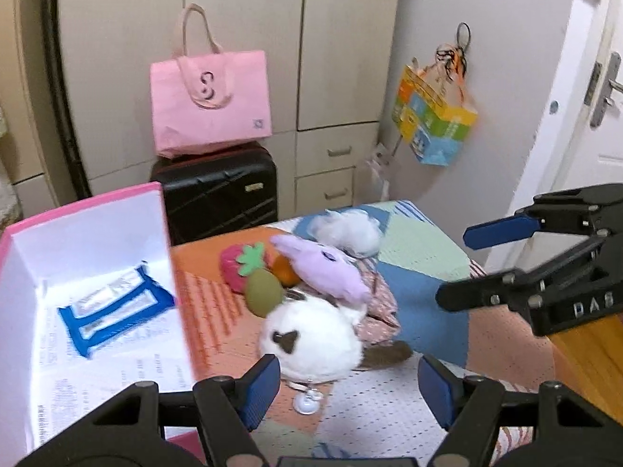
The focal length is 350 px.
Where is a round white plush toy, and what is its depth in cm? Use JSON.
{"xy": [316, 346], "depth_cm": 27.7}
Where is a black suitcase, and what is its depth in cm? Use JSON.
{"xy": [224, 191], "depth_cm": 87.1}
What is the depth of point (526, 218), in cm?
22.6
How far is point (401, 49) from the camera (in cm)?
103.6
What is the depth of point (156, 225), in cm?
36.1
